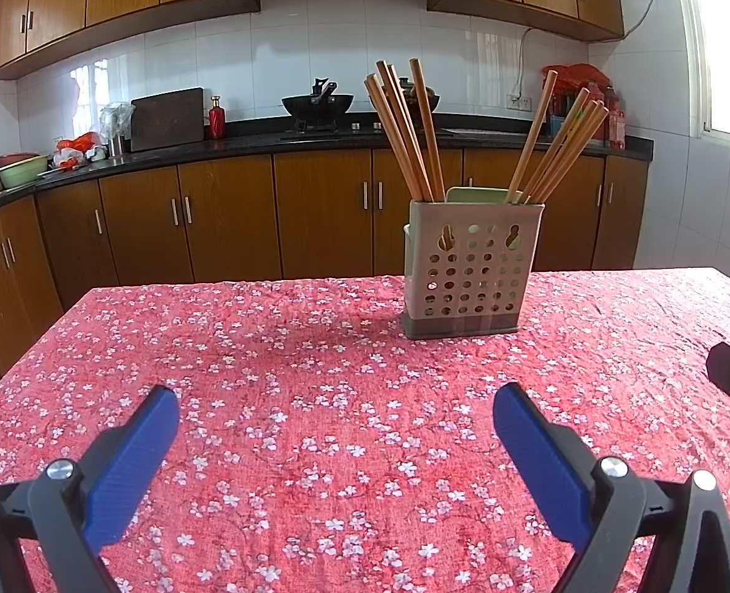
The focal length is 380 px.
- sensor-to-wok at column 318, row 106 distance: 140.7 cm
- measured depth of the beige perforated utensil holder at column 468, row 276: 36.2 cm
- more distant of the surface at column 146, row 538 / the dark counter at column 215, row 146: The dark counter at column 215, row 146
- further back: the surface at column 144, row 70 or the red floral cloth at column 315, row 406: The surface at column 144, row 70
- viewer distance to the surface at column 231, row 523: 19.4 cm
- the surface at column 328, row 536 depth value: 19.2 cm
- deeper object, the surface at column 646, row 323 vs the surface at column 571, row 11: The surface at column 571, row 11
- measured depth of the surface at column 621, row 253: 176.2 cm
